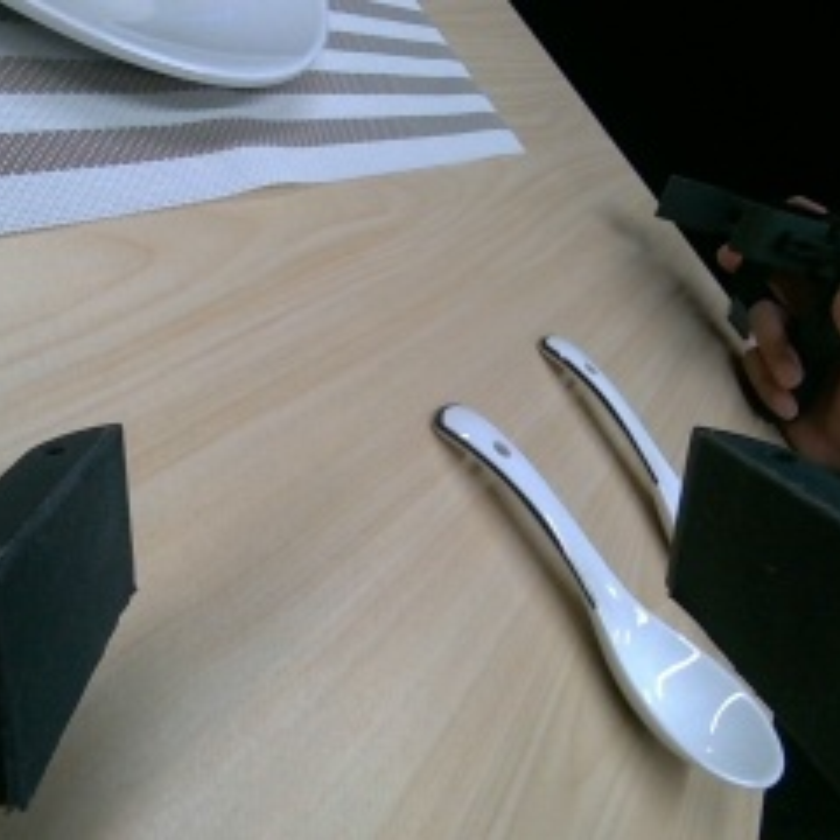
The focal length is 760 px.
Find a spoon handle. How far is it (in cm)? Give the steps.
Pixel: (463, 425)
Edge pixels: (452, 408), (628, 612)
Apparent span = √((628 - 452)² + (612 - 408)²) = 269 px
Real span ≈ 7.7 cm
Distance = focal length × real span / apparent span = 760 × 7.7 / 269 = 21.8 cm
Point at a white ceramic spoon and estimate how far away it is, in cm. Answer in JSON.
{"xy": [698, 708], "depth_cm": 20.9}
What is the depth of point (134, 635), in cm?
13.4
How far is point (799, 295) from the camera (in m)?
0.413
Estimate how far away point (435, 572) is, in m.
0.193
